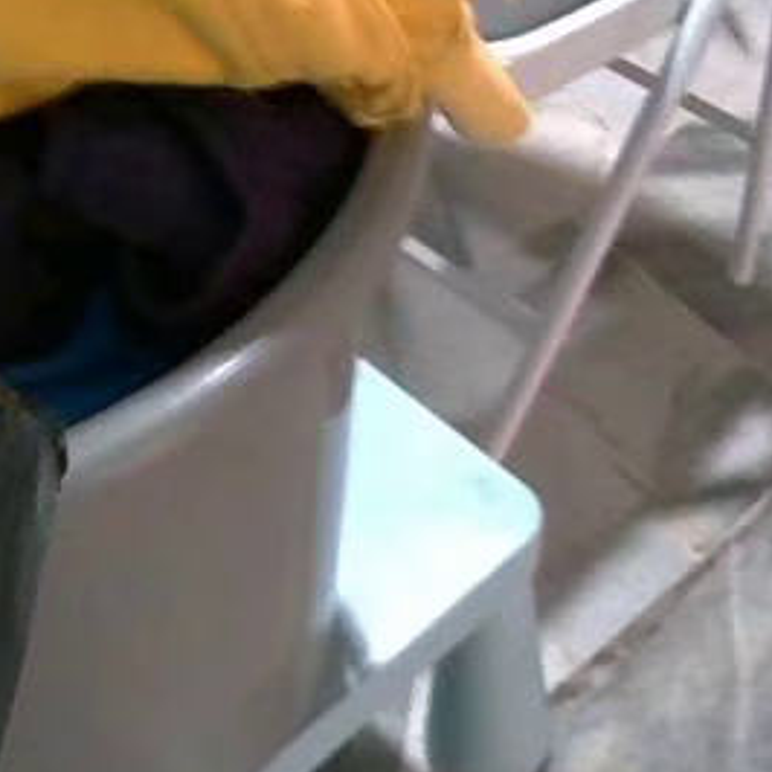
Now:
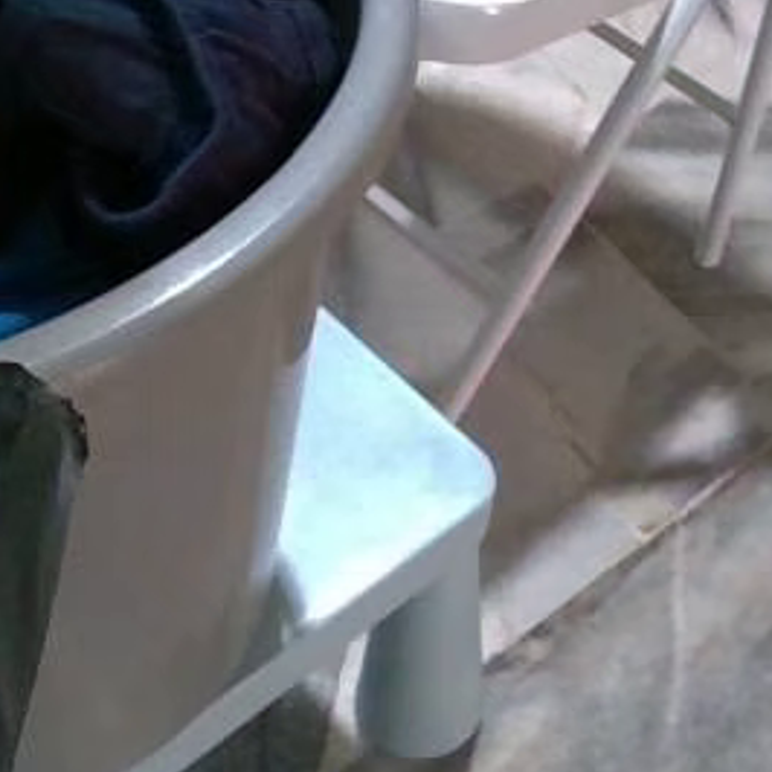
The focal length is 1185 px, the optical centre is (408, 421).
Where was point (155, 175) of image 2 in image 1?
[196, 269]
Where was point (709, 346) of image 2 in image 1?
[749, 363]
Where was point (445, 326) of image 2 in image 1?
[485, 365]
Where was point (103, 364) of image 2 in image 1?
[160, 440]
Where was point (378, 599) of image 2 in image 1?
[438, 637]
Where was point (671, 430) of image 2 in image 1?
[718, 449]
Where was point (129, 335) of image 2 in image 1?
[180, 416]
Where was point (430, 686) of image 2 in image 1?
[497, 719]
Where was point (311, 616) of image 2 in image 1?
[375, 658]
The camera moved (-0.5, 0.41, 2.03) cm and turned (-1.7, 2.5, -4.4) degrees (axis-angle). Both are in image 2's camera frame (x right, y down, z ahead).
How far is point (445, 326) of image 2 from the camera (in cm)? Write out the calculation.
Match in image 1: (485, 365)
Lens distortion: small
With the camera's turn undone = (485, 365) rotated by (1.7, -2.5, 4.4) degrees = (439, 334)
Shift in y = 334 − 326 = 8 px, too small to triangulate
Depth ≈ 105.4 cm
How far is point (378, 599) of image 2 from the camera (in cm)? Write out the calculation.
Match in image 1: (438, 637)
Lens distortion: small
With the camera's turn undone = (438, 637) rotated by (1.7, -2.5, 4.4) degrees = (371, 601)
Shift in x = 371 − 378 = -7 px, too small to triangulate
Depth ≈ 57.7 cm
